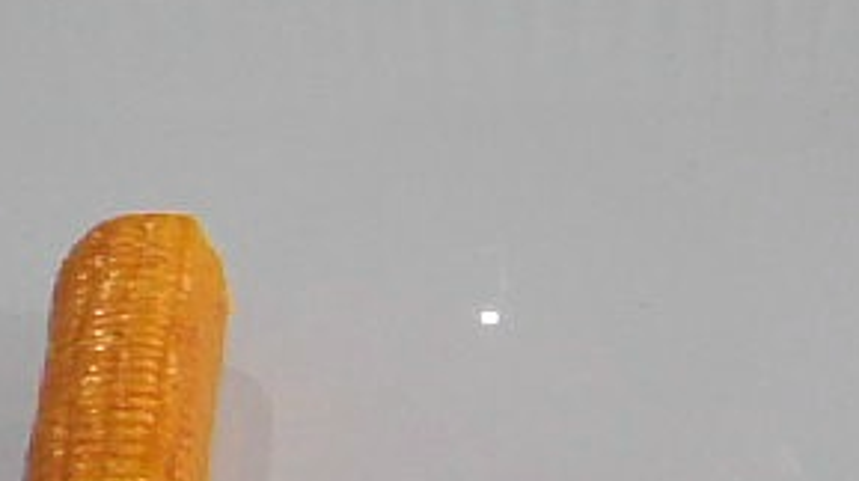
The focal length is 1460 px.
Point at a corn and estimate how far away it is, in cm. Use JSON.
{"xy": [129, 417], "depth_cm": 32.3}
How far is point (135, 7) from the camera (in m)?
0.617
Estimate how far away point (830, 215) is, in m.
0.458
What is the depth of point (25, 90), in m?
0.552
